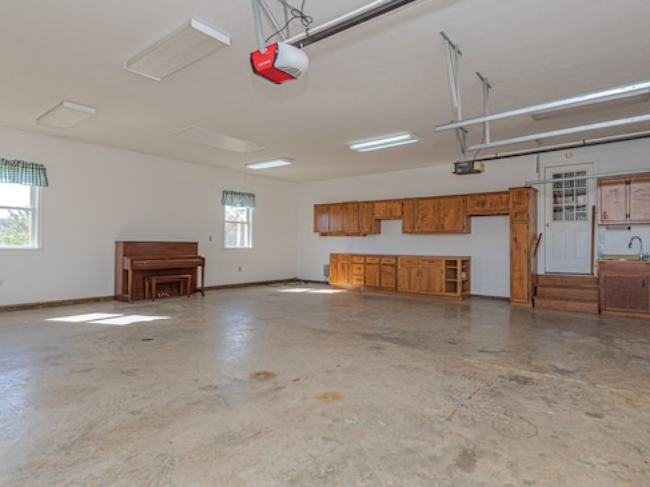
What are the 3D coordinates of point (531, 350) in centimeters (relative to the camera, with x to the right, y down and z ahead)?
(228, 117, 404)

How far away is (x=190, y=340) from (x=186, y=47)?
3.17 m

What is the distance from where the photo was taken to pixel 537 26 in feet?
10.1

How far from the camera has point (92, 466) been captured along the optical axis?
2.18 meters

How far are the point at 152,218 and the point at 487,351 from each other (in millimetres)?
7279

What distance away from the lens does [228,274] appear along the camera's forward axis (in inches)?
392

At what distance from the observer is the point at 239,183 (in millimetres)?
10159

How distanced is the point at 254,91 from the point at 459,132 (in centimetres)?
278

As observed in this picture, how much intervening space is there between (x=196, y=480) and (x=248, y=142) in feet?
19.5

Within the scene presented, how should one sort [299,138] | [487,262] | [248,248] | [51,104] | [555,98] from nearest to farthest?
1. [555,98]
2. [51,104]
3. [299,138]
4. [487,262]
5. [248,248]

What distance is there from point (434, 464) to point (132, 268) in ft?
23.3

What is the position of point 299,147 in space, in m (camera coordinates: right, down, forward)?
(-0.45, -1.82, 7.33)

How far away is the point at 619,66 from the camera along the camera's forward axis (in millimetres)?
3689

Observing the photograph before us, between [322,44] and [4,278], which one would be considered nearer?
[322,44]

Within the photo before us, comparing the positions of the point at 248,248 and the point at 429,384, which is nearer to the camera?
the point at 429,384

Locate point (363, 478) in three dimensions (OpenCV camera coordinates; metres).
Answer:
(0.20, 1.18, 1.94)

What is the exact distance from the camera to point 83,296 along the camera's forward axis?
7.75 m

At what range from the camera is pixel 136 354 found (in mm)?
4232

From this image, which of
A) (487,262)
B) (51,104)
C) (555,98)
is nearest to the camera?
(555,98)

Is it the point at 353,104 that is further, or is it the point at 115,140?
the point at 115,140

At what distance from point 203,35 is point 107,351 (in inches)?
131

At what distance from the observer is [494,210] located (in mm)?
7419

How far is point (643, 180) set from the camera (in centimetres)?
583
